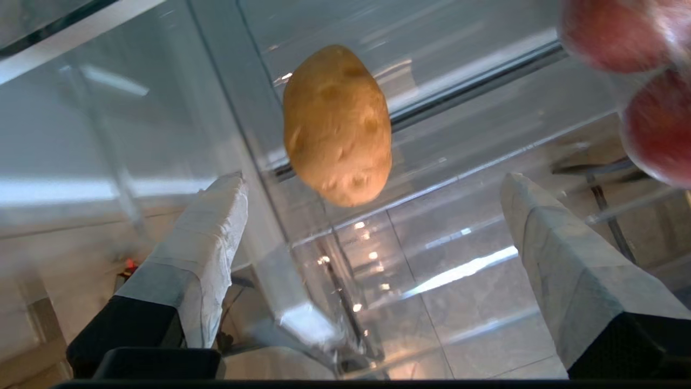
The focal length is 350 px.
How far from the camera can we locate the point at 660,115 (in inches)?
7.13

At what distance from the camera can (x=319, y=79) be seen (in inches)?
7.32

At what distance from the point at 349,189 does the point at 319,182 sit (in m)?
0.02

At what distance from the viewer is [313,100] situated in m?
0.18

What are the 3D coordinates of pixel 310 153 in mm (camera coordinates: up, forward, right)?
(23, 189, -20)

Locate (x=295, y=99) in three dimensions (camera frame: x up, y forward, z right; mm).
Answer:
(53, 190, -29)

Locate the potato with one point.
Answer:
[337, 125]

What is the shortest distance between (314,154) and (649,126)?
18.1 cm

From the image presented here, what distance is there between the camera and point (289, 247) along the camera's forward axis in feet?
0.68

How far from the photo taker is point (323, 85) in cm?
18.4

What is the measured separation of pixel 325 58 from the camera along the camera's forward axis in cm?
19.3

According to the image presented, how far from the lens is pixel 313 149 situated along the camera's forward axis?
18.8cm

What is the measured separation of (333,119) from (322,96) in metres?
0.01

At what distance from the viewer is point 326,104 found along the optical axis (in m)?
0.18
